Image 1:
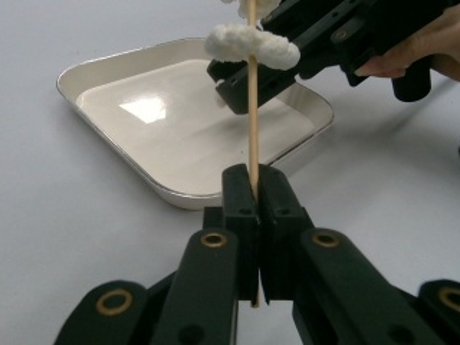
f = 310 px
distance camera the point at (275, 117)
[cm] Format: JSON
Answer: {"estimate_cm": 23.6}
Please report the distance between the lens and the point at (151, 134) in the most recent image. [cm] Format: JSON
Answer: {"estimate_cm": 20.0}
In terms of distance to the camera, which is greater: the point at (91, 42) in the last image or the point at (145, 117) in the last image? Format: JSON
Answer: {"estimate": "point at (91, 42) in the last image"}
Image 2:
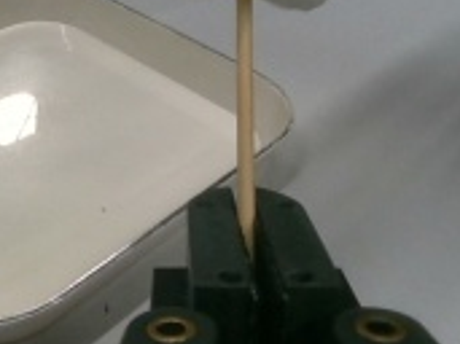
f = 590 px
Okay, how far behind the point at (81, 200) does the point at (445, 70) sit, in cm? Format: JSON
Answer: {"estimate_cm": 11.1}
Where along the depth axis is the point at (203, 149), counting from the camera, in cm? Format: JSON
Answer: {"estimate_cm": 21.3}
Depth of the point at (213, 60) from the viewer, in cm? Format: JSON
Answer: {"estimate_cm": 23.2}
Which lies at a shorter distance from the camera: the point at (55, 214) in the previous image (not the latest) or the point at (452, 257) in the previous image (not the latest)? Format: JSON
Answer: {"estimate": "point at (55, 214) in the previous image (not the latest)"}
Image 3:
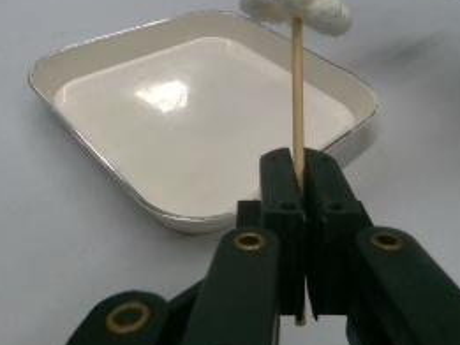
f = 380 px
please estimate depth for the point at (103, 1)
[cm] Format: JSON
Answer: {"estimate_cm": 31.4}
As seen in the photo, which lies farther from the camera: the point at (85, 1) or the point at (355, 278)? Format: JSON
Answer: {"estimate": "point at (85, 1)"}
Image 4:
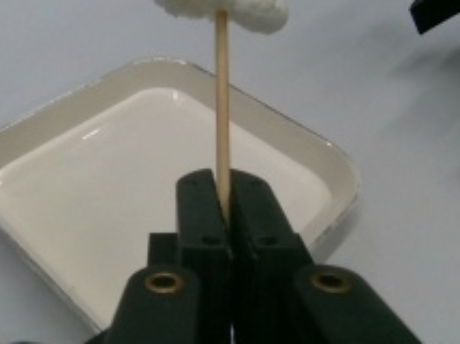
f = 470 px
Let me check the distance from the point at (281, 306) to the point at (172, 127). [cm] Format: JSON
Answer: {"estimate_cm": 20.3}
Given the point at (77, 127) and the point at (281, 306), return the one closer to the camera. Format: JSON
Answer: {"estimate": "point at (281, 306)"}
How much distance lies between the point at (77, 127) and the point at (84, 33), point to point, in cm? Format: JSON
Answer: {"estimate_cm": 10.7}
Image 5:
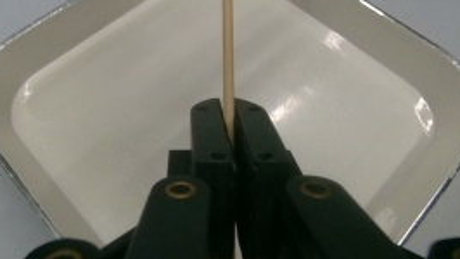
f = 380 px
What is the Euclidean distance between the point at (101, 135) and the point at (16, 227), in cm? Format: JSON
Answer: {"estimate_cm": 4.4}
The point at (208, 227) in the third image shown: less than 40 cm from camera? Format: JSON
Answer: {"estimate": true}
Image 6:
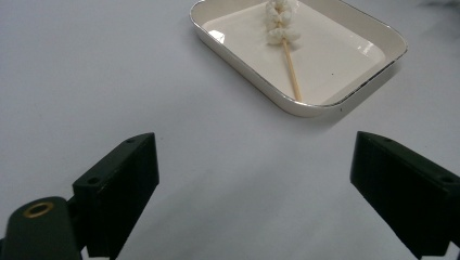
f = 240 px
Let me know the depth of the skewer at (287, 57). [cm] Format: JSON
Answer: {"estimate_cm": 19.7}
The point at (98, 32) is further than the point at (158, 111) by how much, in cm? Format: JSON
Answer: {"estimate_cm": 4.5}
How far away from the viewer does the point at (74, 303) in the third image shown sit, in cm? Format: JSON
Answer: {"estimate_cm": 13.9}
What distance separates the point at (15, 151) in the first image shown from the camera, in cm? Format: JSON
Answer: {"estimate_cm": 17.2}
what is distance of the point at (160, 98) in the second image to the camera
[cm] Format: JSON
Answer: {"estimate_cm": 23.3}
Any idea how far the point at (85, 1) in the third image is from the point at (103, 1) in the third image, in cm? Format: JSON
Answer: {"estimate_cm": 1.3}
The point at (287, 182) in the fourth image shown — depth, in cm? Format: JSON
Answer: {"estimate_cm": 24.7}
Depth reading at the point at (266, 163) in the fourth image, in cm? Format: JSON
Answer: {"estimate_cm": 25.5}
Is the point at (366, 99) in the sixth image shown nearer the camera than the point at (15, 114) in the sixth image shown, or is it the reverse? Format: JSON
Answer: {"estimate": "point at (15, 114) in the sixth image shown"}
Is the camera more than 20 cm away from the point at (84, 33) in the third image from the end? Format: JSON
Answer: {"estimate": true}
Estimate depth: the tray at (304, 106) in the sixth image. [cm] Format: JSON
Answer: {"estimate_cm": 14.8}
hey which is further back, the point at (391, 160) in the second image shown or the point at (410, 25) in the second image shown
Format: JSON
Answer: {"estimate": "point at (410, 25) in the second image shown"}
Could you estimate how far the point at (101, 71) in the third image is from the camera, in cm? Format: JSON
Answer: {"estimate_cm": 23.7}
